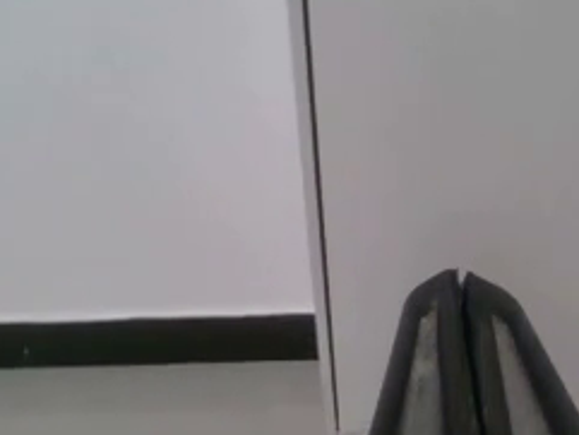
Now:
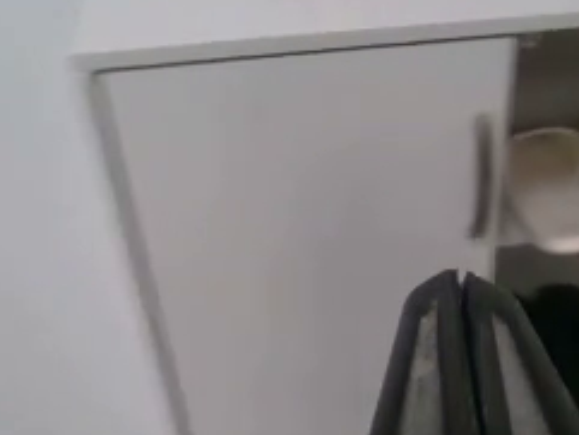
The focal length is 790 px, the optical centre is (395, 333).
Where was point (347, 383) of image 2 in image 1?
[509, 77]
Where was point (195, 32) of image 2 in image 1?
out of view
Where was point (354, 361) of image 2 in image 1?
[522, 46]
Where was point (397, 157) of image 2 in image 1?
out of view
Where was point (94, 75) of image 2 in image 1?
out of view
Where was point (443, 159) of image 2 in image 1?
out of view
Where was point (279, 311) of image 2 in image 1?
out of view
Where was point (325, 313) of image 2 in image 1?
out of view
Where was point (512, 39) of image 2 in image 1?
out of view
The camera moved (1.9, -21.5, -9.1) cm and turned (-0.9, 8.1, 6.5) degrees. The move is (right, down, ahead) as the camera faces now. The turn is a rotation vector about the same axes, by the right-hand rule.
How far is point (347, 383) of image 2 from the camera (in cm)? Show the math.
In image 1: (509, 77)
Lens distortion: small
Corrected for the turn = (509, 77) rotated by (0.9, -8.1, -6.5) degrees = (367, 60)
Parallax in y = 60 - 383 = -323 px
Pixels from centre = 60 - 333 = -273 px
Depth = (focal length * move down - pixels from centre * move ahead) / parallax = (790 * (-21.5) - (-273) * (-9.1)) / (-323) = (-16985 - 2484.3) / (-323) = -19469.3 / (-323) = 60.3 cm
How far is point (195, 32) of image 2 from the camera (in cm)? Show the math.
In image 1: out of view, so can't triangulate
Depth ≈ 42.0 cm
